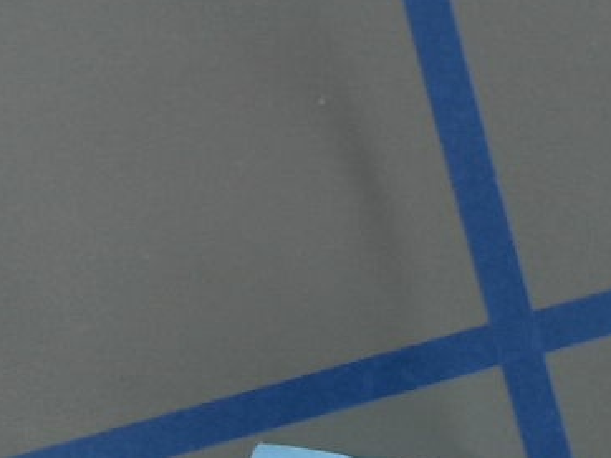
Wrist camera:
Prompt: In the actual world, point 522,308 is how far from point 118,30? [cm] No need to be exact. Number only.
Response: 11

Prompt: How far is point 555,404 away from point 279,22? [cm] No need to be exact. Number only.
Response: 11

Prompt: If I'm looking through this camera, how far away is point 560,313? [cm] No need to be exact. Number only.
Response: 17

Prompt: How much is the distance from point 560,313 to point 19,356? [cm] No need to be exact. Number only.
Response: 12

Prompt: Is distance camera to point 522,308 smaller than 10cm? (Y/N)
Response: N

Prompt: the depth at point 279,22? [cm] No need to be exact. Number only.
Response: 17

